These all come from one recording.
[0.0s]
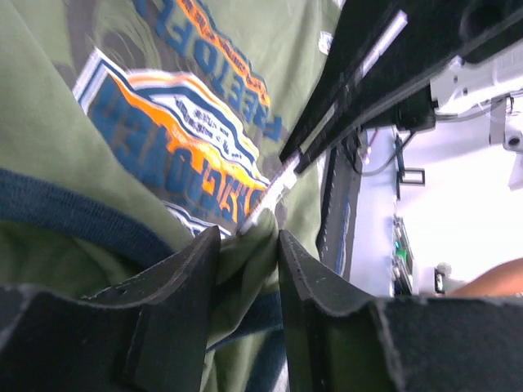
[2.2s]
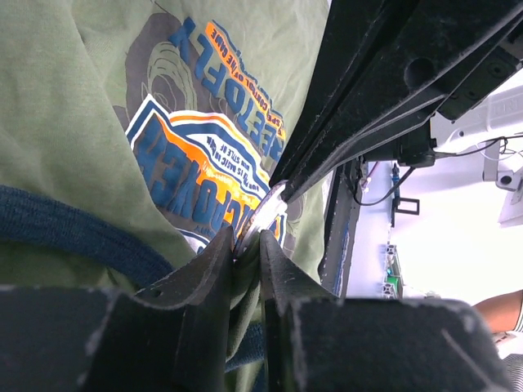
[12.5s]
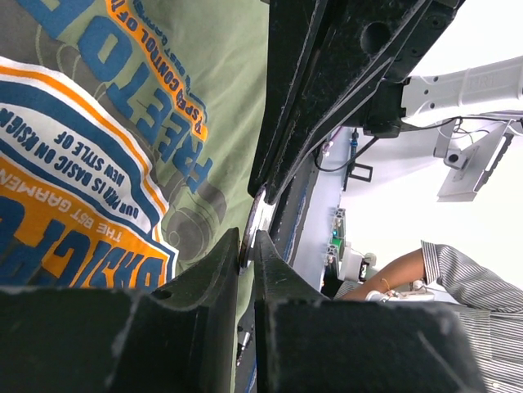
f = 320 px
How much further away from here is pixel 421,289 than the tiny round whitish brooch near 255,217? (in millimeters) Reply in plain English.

807 millimeters.

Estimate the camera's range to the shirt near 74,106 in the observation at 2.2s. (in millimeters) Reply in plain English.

Looks like 116 millimeters.

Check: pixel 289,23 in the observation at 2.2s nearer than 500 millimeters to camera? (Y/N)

Y

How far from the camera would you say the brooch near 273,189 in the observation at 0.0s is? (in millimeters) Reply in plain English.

The depth is 133 millimeters.

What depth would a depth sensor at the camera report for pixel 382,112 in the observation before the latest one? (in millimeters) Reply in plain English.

It's about 104 millimeters away.

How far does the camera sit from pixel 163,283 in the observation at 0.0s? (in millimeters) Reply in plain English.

83 millimeters.

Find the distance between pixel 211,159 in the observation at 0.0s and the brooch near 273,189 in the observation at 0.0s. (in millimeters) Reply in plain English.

It comes to 99 millimeters.

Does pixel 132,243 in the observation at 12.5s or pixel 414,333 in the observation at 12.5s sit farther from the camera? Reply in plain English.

Pixel 132,243 in the observation at 12.5s lies farther out.

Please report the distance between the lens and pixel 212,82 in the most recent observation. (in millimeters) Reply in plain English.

212 millimeters, roughly.

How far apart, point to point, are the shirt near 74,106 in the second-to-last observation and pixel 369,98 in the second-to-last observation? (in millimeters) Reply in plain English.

About 105 millimeters apart.

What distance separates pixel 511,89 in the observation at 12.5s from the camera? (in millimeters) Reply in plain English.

Estimated at 355 millimeters.

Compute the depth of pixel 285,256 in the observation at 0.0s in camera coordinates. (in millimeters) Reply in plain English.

It's about 113 millimeters away.

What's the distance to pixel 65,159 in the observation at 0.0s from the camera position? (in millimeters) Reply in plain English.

Pixel 65,159 in the observation at 0.0s sits about 124 millimeters away.

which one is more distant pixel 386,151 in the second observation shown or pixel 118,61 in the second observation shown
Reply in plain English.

Farther: pixel 386,151 in the second observation shown

